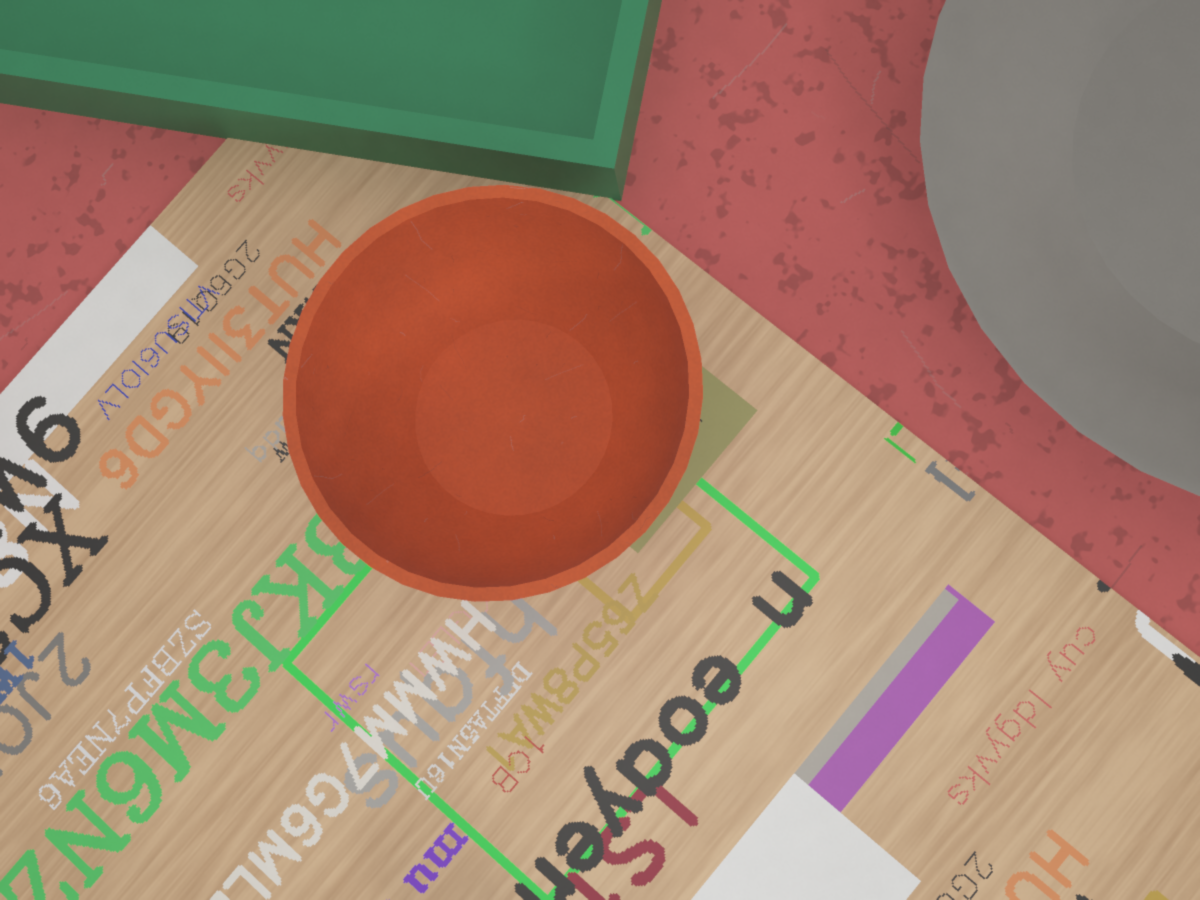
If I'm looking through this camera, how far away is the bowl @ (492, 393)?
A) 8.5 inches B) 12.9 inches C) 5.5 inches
B)
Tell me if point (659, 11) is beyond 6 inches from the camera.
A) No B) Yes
B)
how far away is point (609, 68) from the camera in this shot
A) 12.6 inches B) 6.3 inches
A)
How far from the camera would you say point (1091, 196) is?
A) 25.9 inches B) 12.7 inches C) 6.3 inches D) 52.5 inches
B)
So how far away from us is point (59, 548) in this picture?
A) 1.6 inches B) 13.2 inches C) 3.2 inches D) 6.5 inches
B)
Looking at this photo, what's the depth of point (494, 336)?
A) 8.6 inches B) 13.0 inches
B)
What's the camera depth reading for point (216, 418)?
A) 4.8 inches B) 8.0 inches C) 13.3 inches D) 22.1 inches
C)
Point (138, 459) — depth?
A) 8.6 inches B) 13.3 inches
B)
